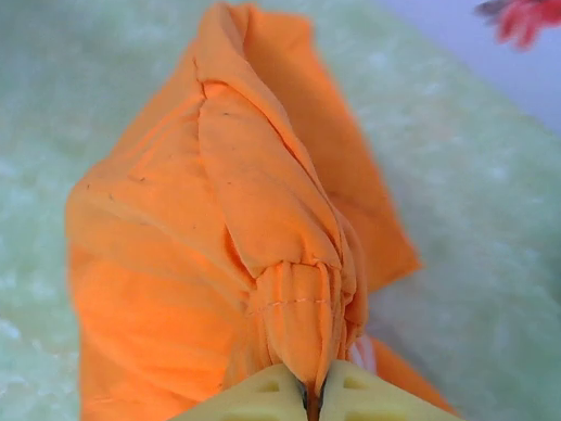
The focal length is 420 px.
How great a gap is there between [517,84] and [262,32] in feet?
1.000

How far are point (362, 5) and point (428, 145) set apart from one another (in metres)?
0.201

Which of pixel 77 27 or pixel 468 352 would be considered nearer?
pixel 468 352

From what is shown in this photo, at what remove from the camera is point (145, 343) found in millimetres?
232

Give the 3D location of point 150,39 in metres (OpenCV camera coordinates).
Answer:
(-0.124, -0.163, 0.413)

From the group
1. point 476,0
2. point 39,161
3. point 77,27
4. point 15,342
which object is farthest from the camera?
point 476,0

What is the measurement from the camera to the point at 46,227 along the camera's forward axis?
1.039 ft

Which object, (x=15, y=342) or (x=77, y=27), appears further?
(x=77, y=27)

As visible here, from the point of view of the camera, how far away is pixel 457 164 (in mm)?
438

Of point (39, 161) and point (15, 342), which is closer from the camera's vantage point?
point (15, 342)

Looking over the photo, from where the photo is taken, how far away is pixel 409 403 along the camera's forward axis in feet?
0.228

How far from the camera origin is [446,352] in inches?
13.63

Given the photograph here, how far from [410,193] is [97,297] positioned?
0.960 feet

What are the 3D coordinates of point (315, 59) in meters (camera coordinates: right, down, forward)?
(0.037, -0.159, 0.445)

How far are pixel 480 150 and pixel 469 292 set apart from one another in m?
0.170

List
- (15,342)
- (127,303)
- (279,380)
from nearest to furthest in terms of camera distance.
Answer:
(279,380)
(127,303)
(15,342)

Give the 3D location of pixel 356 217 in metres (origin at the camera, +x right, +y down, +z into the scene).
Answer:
(0.068, 0.006, 0.376)

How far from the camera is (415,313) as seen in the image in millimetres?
355

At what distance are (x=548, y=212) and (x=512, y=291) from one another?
0.383 ft

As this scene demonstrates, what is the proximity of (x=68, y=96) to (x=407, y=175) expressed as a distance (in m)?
0.315

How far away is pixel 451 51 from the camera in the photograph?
0.508 metres

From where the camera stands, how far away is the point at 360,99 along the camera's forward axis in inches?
17.53

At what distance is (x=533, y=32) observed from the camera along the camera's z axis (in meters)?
0.440
